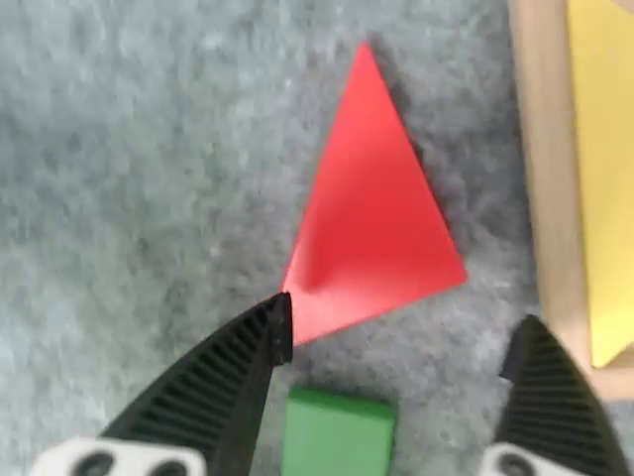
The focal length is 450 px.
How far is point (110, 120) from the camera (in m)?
0.142
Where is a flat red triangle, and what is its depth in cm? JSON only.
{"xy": [371, 217], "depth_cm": 12.8}
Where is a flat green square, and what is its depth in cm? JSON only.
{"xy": [338, 432], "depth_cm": 14.4}
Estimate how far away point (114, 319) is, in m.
0.164
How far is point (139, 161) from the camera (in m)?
0.144
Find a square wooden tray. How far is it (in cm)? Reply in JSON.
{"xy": [546, 178], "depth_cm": 11.4}
